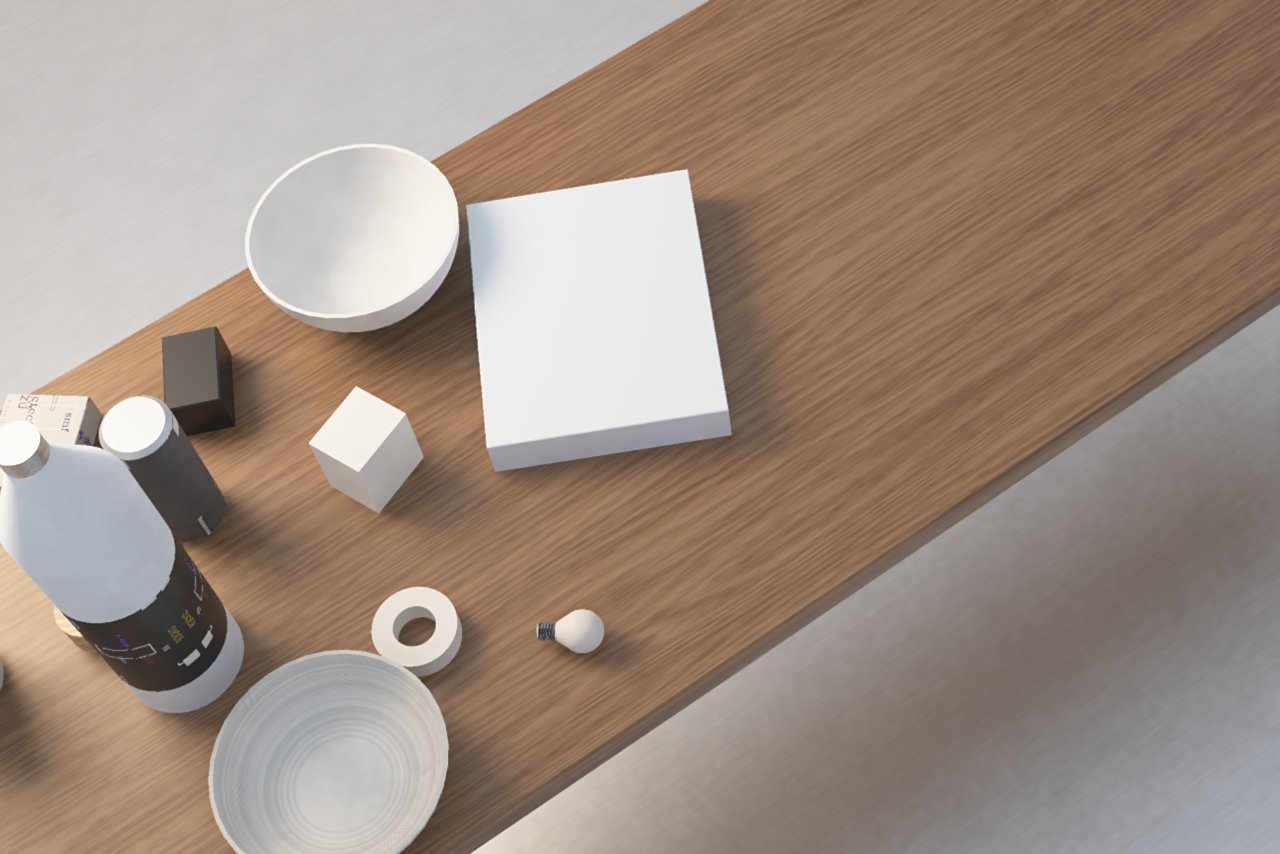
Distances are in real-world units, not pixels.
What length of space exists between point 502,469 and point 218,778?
1.023ft

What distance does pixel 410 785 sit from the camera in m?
1.24

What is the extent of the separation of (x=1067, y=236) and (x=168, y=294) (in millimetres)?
1302

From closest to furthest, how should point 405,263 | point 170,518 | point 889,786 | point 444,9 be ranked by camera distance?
point 170,518 → point 405,263 → point 889,786 → point 444,9

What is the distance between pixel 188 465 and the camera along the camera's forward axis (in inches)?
51.18

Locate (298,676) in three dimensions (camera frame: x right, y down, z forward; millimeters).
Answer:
(-240, 175, 1263)

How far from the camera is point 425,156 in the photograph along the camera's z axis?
7.848 ft

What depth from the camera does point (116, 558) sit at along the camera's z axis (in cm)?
111.5

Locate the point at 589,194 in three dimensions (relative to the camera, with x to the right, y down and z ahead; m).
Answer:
(-0.041, -0.188, 1.452)

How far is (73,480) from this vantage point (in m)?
1.08

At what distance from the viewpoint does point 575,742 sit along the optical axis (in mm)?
1252

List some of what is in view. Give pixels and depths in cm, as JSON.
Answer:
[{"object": "bowl", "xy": [354, 237], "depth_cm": 149.5}, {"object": "bottle", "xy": [115, 570], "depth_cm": 112.1}]

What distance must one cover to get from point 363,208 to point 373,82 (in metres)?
1.03

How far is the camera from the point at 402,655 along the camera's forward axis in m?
1.28

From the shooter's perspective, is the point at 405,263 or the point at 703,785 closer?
the point at 405,263

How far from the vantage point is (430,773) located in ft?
4.04

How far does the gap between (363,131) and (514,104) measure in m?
0.21

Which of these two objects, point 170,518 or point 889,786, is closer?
point 170,518
